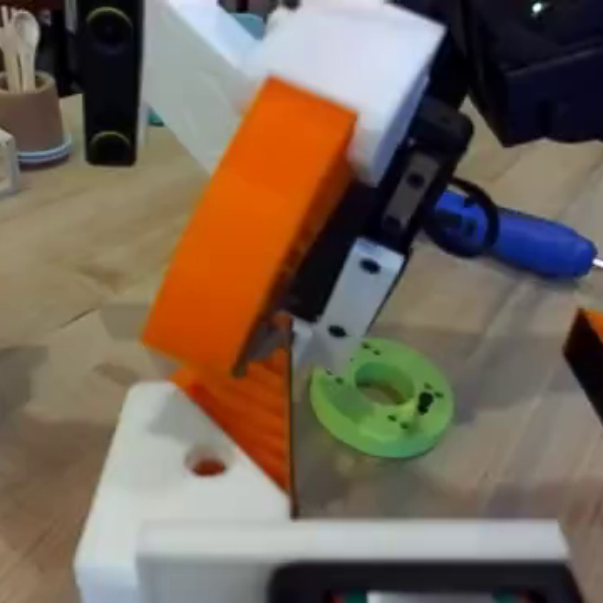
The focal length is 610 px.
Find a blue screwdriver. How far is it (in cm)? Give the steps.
Position in the image: (533, 243)
Edge pixels: (520, 269), (533, 217)
Apparent span = √((533 − 520)² + (269 − 217)²) = 54 px
Real span ≈ 4.6 cm
Depth = focal length × real span ÷ apparent span = 610 × 4.6 ÷ 54 = 52.0 cm
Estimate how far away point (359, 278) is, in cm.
20.4
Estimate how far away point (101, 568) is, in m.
0.086
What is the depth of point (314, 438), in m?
0.362
